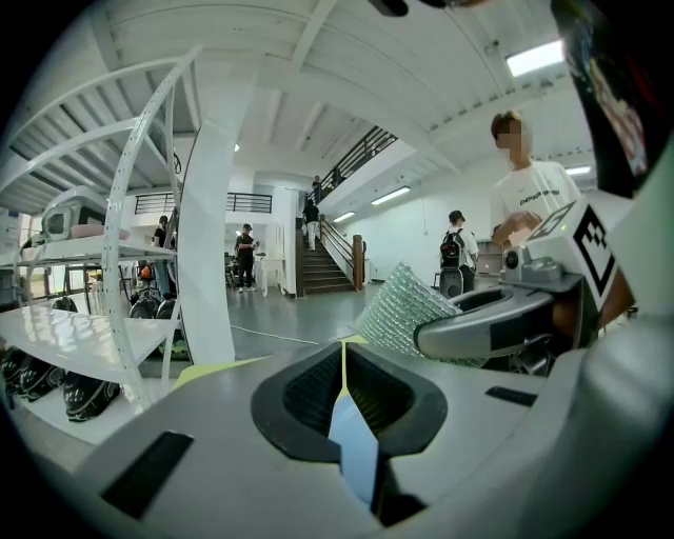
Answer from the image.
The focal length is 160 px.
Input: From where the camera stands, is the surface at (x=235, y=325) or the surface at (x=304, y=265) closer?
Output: The surface at (x=235, y=325).
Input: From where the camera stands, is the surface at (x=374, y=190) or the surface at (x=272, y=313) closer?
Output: The surface at (x=272, y=313).
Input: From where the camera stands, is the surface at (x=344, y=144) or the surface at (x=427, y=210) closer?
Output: The surface at (x=427, y=210).
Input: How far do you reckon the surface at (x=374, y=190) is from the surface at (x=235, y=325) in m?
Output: 3.91 meters.
